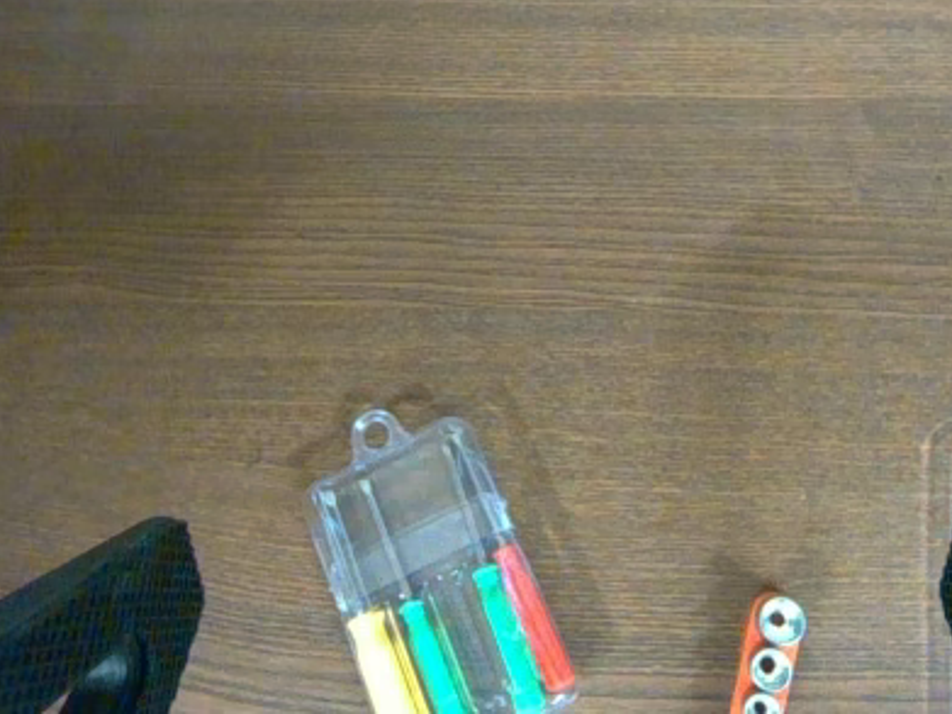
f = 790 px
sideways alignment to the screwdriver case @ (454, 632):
4.6cm left.
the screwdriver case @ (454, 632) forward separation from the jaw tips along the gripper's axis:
13.8cm.
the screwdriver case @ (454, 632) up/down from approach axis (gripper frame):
17.9cm down.
